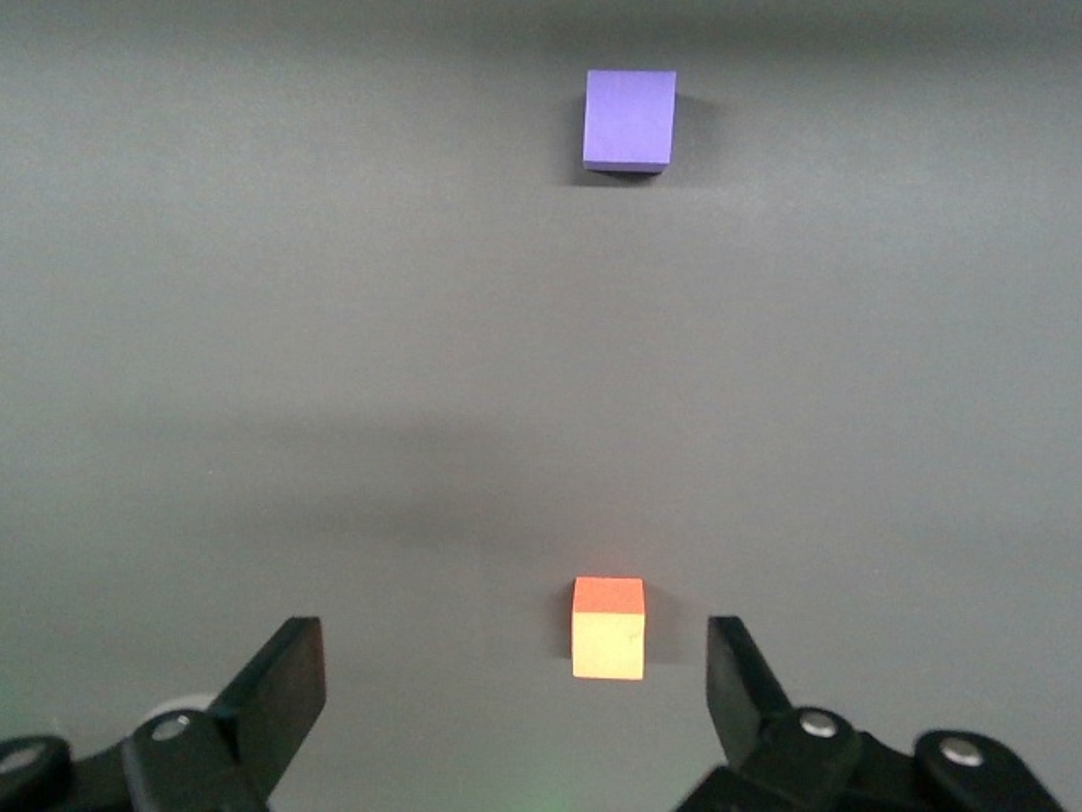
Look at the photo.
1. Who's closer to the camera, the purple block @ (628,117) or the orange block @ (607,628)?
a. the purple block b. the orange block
a
